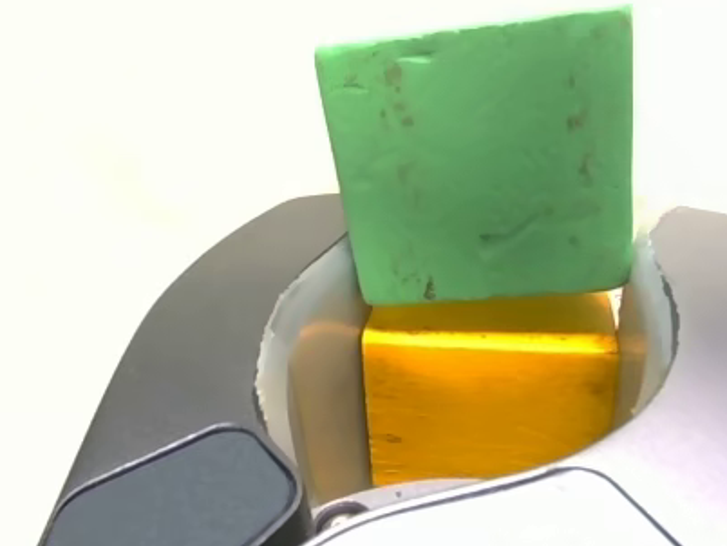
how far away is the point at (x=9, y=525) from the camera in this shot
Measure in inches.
10.5 in
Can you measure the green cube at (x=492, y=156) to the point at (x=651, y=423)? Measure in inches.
1.5 in
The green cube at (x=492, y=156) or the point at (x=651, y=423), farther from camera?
The green cube at (x=492, y=156)
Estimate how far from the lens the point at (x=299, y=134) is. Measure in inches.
7.2 in
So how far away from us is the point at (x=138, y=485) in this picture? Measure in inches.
2.8 in
